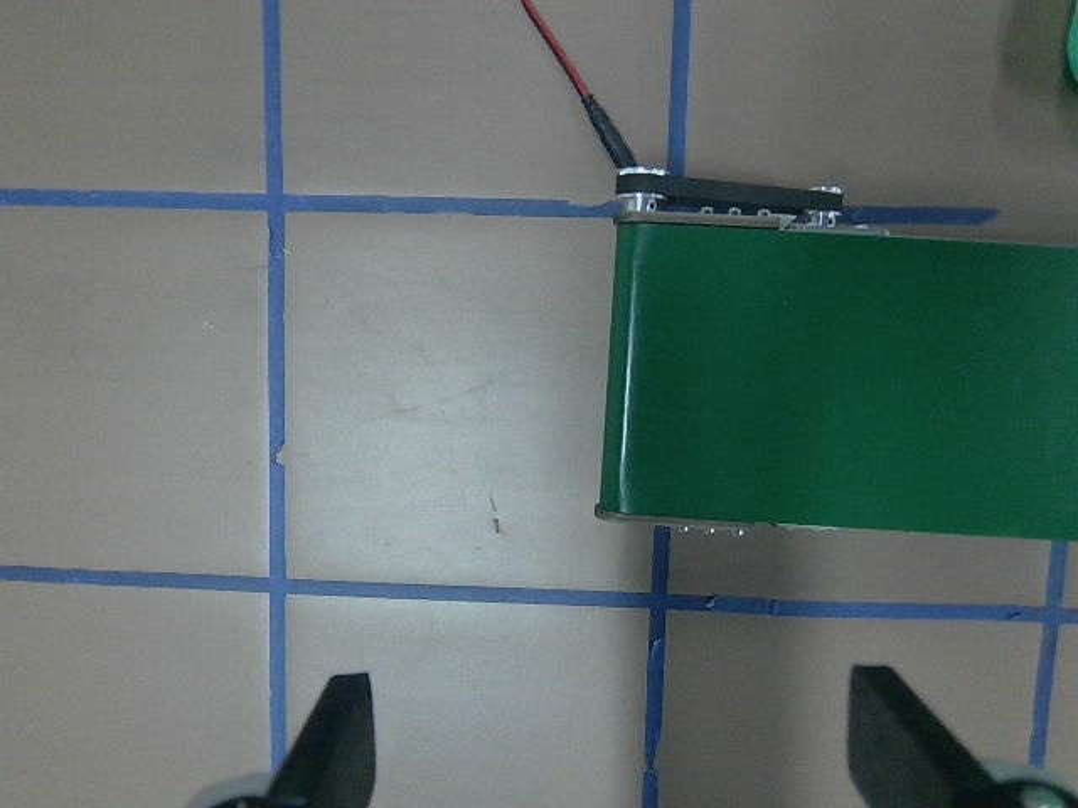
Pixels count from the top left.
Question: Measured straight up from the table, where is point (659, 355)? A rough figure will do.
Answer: 3 inches

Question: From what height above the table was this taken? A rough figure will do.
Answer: 19 inches

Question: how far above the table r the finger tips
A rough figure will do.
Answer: 13 inches

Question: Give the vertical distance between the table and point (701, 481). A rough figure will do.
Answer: 3 inches

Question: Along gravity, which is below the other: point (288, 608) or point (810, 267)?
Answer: point (288, 608)

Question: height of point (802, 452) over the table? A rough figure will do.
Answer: 3 inches

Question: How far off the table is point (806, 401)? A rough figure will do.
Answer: 3 inches

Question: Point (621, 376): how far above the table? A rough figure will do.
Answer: 3 inches

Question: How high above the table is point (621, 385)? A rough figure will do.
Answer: 3 inches

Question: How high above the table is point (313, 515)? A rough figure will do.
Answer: 0 inches

